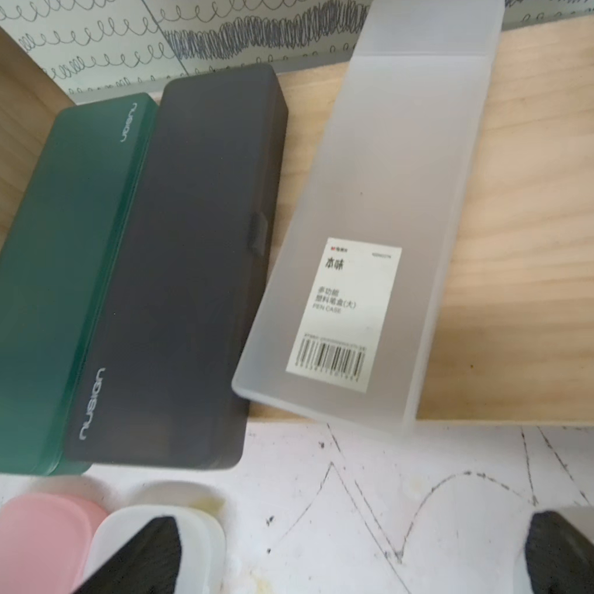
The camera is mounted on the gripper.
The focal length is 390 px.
1. In the wrist camera image, does the gripper need to move up or down to point straight at the black case at 183,272? Reply in plain English.
Direction: up.
2. What's the straight-line gap from fingertip to the barcode-labelled frosted case at 365,211? Reply in plain English.
Around 116 mm, I'd say.
3. hmm, the black case at 183,272... left of my hand or right? Reply in plain English.
It's left for the black case at 183,272.
4. Distance from the jaw tips to the black case at 183,272 along the approach axis? Reply in plain English.
About 102 mm.
